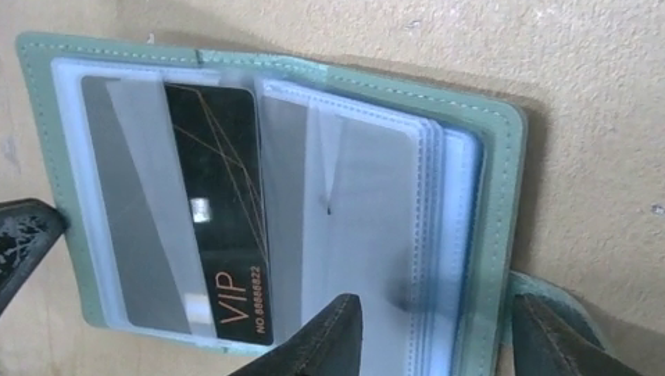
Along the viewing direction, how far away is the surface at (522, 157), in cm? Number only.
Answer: 13.4
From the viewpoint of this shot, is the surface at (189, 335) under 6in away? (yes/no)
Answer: no
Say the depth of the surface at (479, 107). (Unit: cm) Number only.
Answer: 13.6
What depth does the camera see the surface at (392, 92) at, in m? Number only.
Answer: 0.150
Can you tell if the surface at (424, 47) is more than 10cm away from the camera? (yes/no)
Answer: yes
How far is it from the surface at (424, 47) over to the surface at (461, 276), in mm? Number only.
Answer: 56
